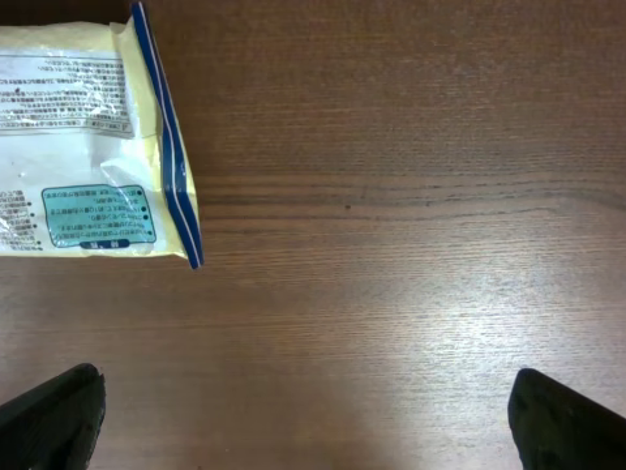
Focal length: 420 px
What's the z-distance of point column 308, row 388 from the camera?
0.313 metres

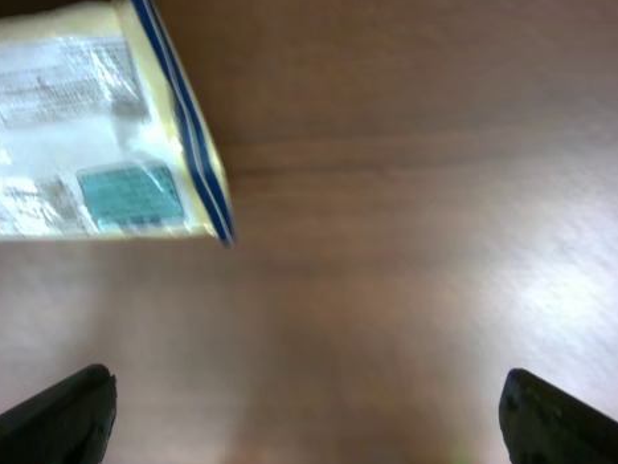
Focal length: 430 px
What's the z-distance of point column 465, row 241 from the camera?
0.265 metres

